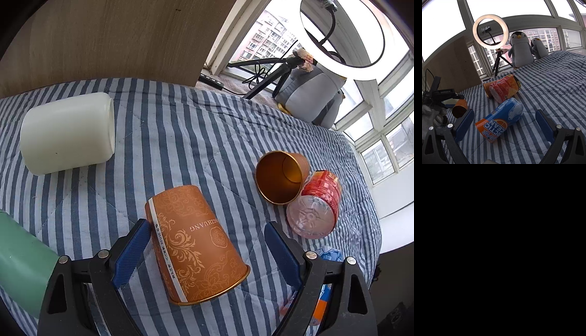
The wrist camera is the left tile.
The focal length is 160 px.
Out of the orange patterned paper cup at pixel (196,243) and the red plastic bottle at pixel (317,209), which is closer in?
The orange patterned paper cup is nearer.

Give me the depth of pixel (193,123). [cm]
Pixel (193,123) sits about 23 cm away.

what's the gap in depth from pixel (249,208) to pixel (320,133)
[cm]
Looks like 24 cm.

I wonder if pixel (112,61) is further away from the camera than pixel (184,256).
yes

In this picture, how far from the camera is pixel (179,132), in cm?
The camera is 21 cm from pixel (179,132).

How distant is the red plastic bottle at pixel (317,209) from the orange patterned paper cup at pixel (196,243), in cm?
They're about 17 cm apart.

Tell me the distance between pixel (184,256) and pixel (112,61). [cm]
Close to 31 cm.

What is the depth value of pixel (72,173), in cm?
Roughly 13 cm.

